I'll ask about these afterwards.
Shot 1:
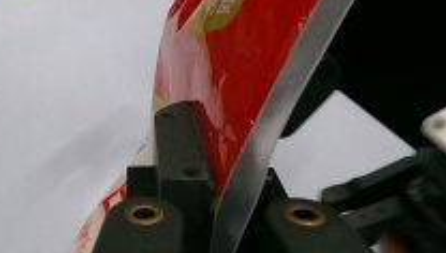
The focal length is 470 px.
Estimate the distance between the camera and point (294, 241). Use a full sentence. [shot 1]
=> Relative to the camera, point (294, 241) sits at a depth of 7.0 cm.
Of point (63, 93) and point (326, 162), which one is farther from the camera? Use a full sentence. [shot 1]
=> Between point (326, 162) and point (63, 93), the object deeper in the scene is point (326, 162).
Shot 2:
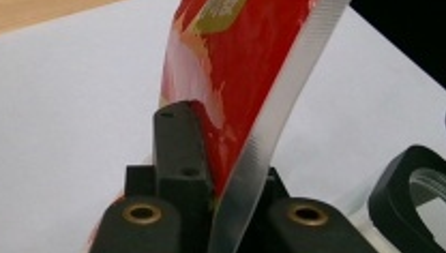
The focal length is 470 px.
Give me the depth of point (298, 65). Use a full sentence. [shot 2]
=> The distance between the camera and point (298, 65) comes out to 8.1 cm.
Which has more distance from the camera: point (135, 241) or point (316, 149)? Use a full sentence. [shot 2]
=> For point (316, 149) versus point (135, 241), the deeper object is point (316, 149).
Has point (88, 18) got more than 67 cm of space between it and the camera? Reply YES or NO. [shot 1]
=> NO
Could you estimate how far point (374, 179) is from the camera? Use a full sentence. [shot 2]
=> The distance between the lens and point (374, 179) is 39.0 cm.
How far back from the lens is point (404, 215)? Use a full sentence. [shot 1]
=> The distance between the lens and point (404, 215) is 24.8 cm.
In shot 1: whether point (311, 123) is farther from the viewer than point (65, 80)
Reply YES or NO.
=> YES
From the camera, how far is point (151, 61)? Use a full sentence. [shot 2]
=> Point (151, 61) lies at roughly 34.8 cm from the camera.
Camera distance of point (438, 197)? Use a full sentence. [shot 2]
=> Point (438, 197) appears at a camera distance of 28.7 cm.
